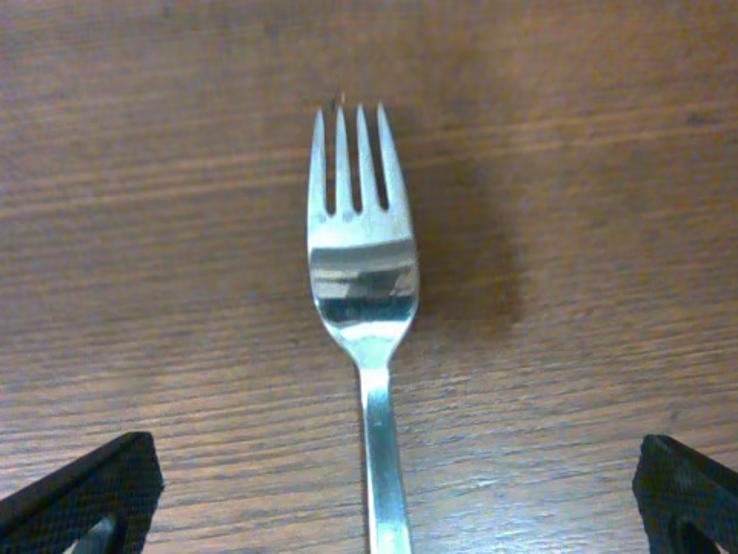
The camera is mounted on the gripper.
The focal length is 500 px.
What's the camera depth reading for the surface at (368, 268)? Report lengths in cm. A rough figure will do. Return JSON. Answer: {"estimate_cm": 12}
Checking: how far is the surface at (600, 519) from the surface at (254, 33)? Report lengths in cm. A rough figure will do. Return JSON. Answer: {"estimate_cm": 17}
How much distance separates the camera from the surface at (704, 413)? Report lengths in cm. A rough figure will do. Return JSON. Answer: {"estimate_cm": 13}
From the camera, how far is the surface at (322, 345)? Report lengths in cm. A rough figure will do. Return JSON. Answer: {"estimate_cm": 14}
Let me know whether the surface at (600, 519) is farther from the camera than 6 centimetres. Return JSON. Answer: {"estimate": true}
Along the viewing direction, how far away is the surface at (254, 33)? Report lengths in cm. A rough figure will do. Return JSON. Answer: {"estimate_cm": 14}
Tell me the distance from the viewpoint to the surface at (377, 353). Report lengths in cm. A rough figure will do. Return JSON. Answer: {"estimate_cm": 13}
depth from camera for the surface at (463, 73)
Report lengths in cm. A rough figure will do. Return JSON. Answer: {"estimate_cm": 14}
